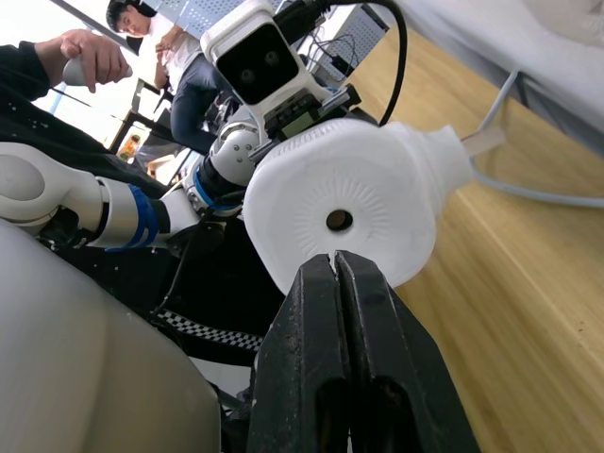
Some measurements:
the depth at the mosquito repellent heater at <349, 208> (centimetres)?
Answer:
About 13.3 cm.
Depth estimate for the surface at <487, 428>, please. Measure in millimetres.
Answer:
About 263 mm.
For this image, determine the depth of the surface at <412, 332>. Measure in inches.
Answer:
About 2.6 in.
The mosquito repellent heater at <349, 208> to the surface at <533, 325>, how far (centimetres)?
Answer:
About 22.0 cm.
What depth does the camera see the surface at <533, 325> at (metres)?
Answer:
About 0.268 m.
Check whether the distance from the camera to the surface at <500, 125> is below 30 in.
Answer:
Yep.
